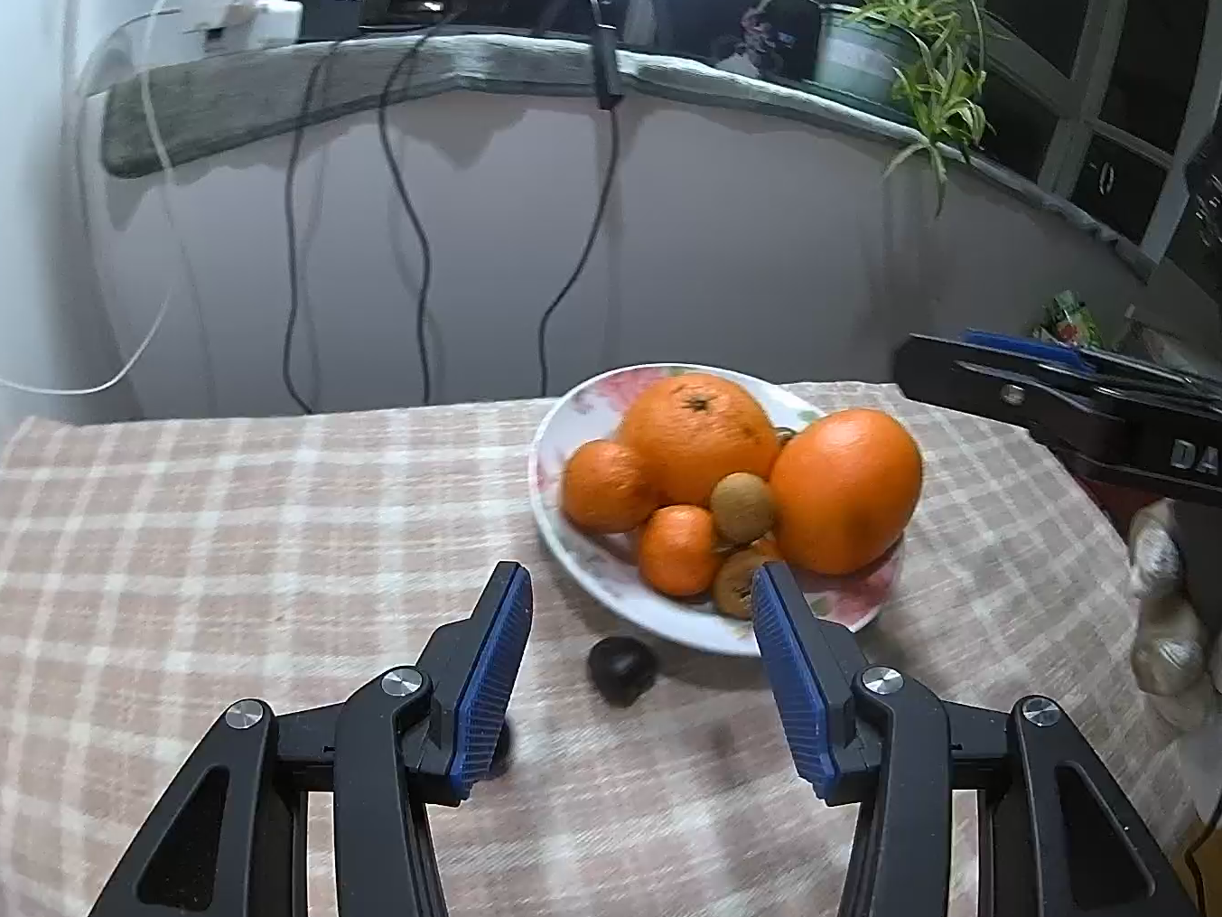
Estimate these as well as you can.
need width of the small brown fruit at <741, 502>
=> Around 2.4 cm
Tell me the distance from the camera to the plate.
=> Around 21.1 cm
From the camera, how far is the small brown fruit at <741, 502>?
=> Around 20.9 cm
